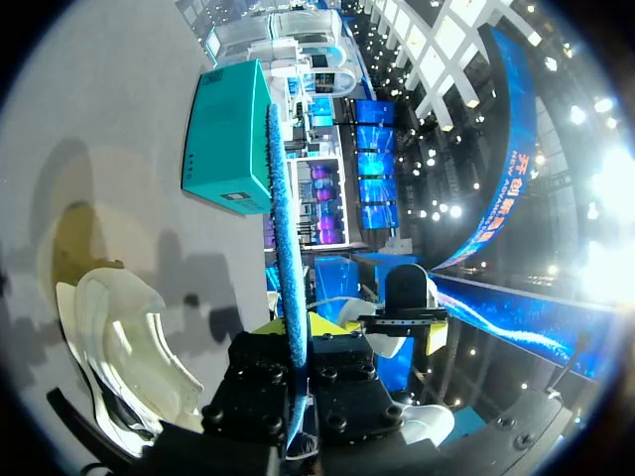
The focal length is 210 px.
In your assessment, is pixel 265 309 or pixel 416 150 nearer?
pixel 265 309

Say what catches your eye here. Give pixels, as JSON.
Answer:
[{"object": "insole", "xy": [284, 218]}, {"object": "shoe", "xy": [119, 347]}]

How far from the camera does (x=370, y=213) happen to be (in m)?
6.701

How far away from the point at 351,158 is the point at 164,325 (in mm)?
7172

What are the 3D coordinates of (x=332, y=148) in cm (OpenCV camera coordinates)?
(72.5, -298.3, 656.3)

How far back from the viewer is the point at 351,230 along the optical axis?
6722 mm

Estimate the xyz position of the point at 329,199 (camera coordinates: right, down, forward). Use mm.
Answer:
(597, -1203, 6628)

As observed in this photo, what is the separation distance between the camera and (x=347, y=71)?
4112 mm

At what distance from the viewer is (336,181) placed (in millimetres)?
6607

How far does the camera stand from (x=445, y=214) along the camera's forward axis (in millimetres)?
4834

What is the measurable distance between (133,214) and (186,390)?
22.2 cm

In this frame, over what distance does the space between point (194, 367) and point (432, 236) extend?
6.354 meters

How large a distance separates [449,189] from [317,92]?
4496mm

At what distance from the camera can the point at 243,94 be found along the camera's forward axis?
0.320 meters

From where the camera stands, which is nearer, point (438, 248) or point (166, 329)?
point (166, 329)

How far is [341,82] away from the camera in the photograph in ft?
14.850

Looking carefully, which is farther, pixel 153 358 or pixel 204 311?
pixel 204 311

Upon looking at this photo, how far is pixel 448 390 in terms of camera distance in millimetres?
3748
